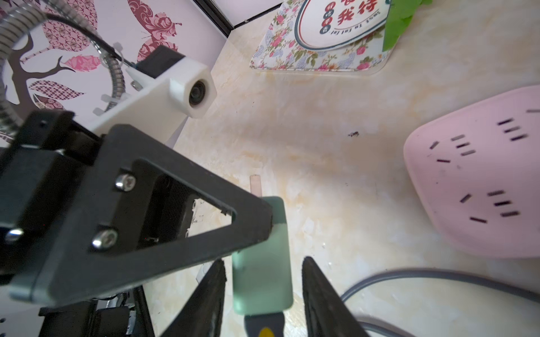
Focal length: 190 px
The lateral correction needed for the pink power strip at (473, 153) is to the right.
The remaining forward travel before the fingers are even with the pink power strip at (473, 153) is 2.4 in.
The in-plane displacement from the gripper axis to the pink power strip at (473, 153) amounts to 5.8 in right and 1.3 in up.
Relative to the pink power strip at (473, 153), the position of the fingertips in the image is lower.
